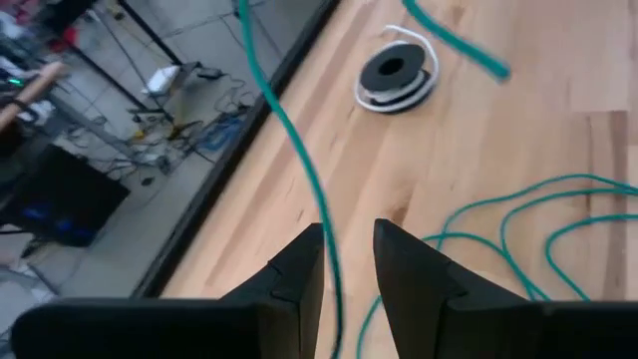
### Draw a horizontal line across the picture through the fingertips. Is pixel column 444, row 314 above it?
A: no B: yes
A: no

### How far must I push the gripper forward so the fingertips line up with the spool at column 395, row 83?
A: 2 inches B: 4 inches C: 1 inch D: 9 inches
D: 9 inches

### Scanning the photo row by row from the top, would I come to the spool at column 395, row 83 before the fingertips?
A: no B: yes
B: yes

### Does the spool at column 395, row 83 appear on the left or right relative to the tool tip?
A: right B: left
A: right

